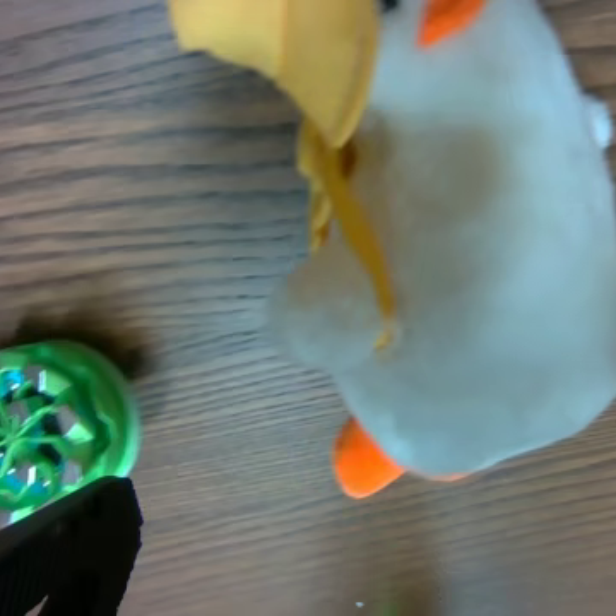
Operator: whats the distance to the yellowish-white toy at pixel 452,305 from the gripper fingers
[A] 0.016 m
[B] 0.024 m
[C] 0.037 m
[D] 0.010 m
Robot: C
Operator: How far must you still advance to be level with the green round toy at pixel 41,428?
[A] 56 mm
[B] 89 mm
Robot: A
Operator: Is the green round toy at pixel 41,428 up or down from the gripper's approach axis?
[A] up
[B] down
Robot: B
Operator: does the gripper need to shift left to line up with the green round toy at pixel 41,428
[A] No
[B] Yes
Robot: B
